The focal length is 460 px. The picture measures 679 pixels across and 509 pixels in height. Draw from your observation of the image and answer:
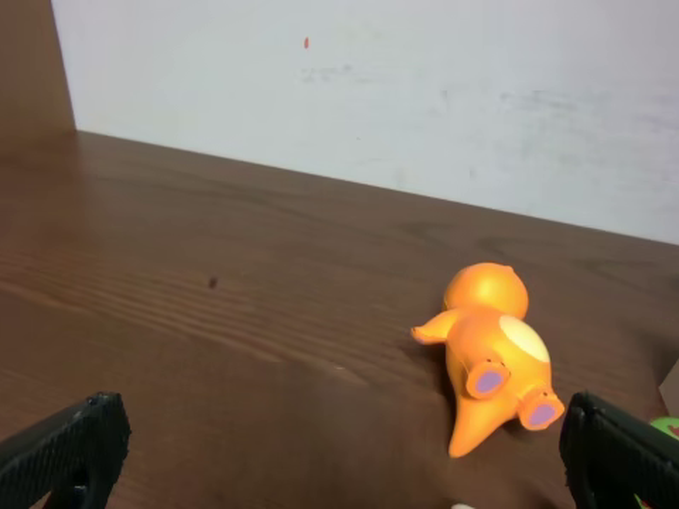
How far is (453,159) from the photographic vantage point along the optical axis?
1.945 ft

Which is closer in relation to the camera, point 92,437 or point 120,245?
point 92,437

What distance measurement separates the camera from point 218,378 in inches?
12.59

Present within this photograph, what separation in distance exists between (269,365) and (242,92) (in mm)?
413

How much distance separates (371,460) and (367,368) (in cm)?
7.7

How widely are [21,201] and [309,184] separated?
13.09 inches

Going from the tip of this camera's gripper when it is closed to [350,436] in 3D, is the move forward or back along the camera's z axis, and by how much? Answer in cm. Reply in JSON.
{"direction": "forward", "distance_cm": 19.7}

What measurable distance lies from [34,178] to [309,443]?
48.6 cm

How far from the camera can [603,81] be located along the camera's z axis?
0.510m

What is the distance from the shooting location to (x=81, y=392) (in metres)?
0.297

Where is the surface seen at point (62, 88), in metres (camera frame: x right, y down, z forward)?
(-0.402, -0.241, 0.660)

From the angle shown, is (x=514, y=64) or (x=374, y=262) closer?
(x=374, y=262)

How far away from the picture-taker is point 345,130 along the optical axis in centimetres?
60.6

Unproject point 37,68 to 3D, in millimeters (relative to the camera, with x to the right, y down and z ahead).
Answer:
(-406, -250, 610)

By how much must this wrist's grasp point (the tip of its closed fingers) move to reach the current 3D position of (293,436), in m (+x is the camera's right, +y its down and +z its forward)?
(-0.027, 0.080, 0.192)

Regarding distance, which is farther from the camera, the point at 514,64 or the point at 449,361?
the point at 514,64

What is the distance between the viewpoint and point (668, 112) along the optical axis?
20.10 inches

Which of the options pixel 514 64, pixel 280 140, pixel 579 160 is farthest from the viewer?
pixel 280 140

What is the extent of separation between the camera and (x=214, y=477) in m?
0.259

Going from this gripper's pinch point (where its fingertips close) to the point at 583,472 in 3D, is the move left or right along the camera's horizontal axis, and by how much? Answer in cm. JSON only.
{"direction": "right", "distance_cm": 4.7}

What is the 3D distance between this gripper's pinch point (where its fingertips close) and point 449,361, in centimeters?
22.0

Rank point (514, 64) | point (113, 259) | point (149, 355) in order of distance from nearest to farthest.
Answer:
1. point (149, 355)
2. point (113, 259)
3. point (514, 64)

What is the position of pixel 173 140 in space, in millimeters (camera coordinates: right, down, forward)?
(-244, -167, 671)

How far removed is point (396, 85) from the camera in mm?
563

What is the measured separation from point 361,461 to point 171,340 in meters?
0.168

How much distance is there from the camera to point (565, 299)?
0.451 meters

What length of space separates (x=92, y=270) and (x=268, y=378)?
203 millimetres
